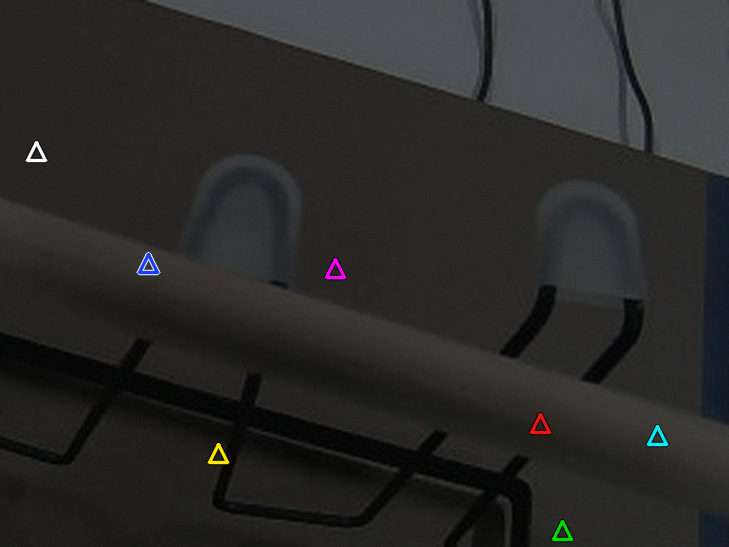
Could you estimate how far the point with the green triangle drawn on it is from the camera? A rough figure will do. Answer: 37 centimeters
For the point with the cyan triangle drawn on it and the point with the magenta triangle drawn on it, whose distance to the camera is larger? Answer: The point with the magenta triangle drawn on it
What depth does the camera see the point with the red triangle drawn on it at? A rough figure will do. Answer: 18 centimeters
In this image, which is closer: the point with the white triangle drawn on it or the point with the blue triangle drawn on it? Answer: The point with the blue triangle drawn on it
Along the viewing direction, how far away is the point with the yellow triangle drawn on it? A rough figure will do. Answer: 35 centimeters
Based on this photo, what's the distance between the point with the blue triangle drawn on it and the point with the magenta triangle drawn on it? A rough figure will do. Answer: 23 centimeters
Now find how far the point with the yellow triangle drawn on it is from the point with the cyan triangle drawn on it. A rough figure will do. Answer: 19 centimeters
